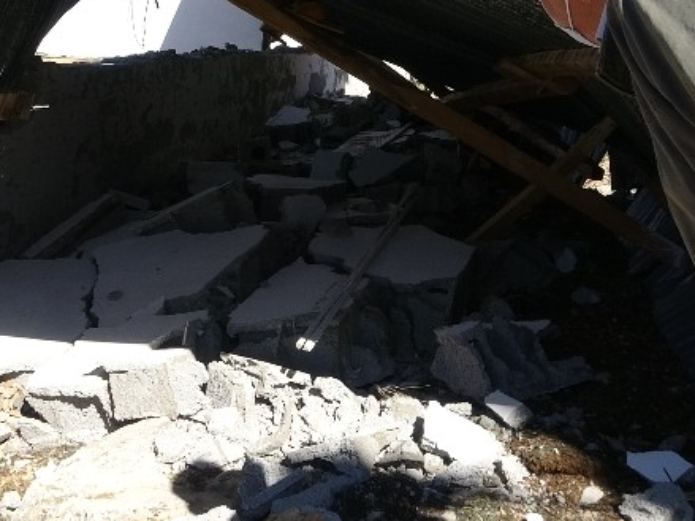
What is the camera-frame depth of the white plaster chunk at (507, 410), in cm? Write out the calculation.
Opposite edges: (485, 396), (526, 424)
Real size across the line of sight ≈ 23.4 cm
Size in pixels = √((526 − 485)² + (424 − 396)²) = 50 px
Focal length ≈ 1000 px
Distance from the camera = focal length × real size ÷ size in pixels = 1000 × 23.4 ÷ 50 = 468.0 cm
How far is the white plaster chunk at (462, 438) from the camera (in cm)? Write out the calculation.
Opposite edges: (421, 413), (500, 458)
Real size across the line of sight ≈ 39.2 cm
Size in pixels = √((500 − 421)² + (458 − 413)²) = 91 px
Distance from the camera = focal length × real size ÷ size in pixels = 1000 × 39.2 ÷ 91 = 430.8 cm
